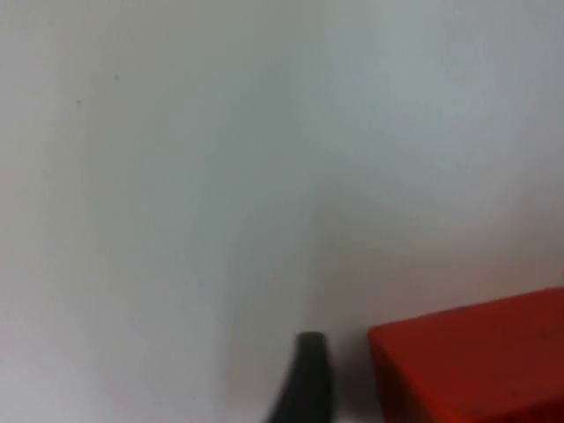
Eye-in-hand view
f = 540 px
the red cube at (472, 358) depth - 4 inches
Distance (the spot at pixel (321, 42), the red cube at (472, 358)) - 3 inches
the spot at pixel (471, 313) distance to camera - 5 inches
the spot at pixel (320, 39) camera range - 5 inches
